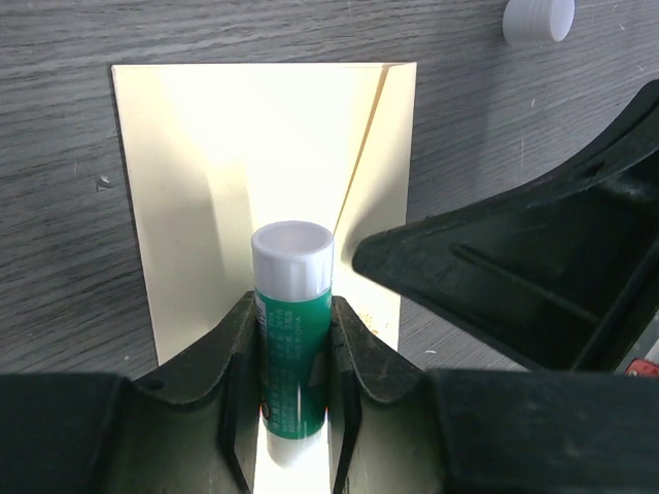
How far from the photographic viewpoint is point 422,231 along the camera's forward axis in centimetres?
15.8

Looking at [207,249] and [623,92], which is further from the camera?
[623,92]

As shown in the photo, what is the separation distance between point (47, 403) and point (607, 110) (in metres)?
0.337

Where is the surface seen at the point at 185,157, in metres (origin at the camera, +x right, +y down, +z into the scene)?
(-0.040, -0.025, 0.121)

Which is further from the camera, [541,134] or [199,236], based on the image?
[541,134]

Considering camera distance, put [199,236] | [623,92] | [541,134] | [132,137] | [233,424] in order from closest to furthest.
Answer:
[233,424] < [132,137] < [199,236] < [541,134] < [623,92]

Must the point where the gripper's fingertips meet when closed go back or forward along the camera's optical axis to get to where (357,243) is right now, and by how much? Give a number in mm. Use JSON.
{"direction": "forward", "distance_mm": 27}

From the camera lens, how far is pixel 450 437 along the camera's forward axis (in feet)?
0.118

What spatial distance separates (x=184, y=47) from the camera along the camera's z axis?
0.113 meters

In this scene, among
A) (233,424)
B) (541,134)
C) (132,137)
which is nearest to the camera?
(233,424)

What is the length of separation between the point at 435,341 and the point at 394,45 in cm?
14.5

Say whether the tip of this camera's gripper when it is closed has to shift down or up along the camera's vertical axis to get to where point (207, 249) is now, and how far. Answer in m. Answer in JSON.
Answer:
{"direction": "up", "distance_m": 0.018}

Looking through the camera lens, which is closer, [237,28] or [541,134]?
[237,28]

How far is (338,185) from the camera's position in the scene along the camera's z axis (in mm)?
161

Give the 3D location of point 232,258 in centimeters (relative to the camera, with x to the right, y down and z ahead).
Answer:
(-3.1, 0.4, 14.0)

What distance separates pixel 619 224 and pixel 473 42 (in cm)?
9.4

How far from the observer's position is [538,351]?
154 millimetres

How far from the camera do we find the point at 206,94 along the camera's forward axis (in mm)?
120

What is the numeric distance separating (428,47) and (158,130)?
4.32 inches

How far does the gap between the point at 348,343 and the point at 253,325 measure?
0.030 metres

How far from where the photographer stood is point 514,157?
0.766 feet

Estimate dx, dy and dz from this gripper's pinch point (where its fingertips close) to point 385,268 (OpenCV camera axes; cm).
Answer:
(3.3, -1.1, 1.6)

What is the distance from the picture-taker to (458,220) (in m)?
0.154

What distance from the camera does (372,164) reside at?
169 mm

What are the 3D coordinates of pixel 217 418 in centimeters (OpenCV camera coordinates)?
(-1.8, 2.7, 6.8)

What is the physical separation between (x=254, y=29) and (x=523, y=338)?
13.1 cm

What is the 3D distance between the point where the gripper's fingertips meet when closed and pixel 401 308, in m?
0.074
